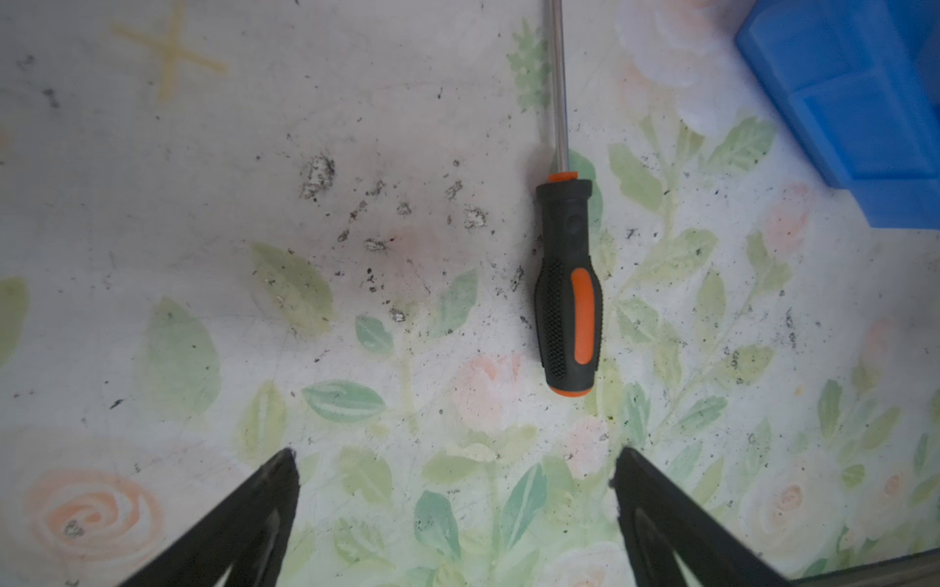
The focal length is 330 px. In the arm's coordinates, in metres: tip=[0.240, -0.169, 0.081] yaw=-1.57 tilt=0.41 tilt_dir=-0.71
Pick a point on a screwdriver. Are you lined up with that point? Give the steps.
Screwdriver: at (569, 310)
Going straight down, the gripper lands at: (417, 371)
Gap right in the image ~ 0.064 m
Gap up in the image ~ 0.030 m
Image right, in the arm's axes = (cos(yaw), sin(yaw)) = (cos(-1.57), sin(-1.57)) = (0.001, -1.000)
Image up, in the arm's axes = (-sin(yaw), cos(yaw)) = (1.000, 0.001)
Move = gap right * image right + gap up * image up = 0.064 * (0.001, -1.000) + 0.030 * (1.000, 0.001) = (0.030, -0.064) m
Goal = tip + move = (0.240, -0.169) + (0.030, -0.064) = (0.270, -0.233) m
Length of the move = sqrt(0.030**2 + (-0.064)**2) = 0.071 m
Lined up (within 0.02 m)? 0.071 >= 0.02, so no
